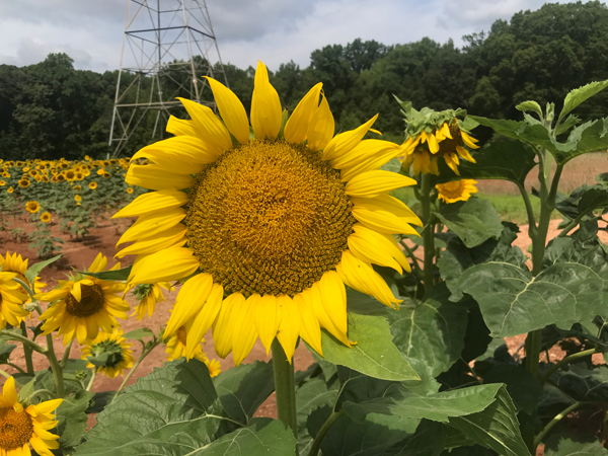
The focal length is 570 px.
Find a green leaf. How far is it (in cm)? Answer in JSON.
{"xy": [430, 404], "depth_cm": 42.1}
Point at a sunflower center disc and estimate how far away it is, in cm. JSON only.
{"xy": [269, 218], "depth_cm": 43.4}
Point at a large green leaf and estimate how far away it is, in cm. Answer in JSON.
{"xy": [161, 414], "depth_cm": 48.0}
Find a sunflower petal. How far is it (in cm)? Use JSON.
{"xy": [264, 106], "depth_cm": 43.5}
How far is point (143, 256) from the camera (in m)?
0.44
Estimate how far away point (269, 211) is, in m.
0.43
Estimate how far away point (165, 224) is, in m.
0.44
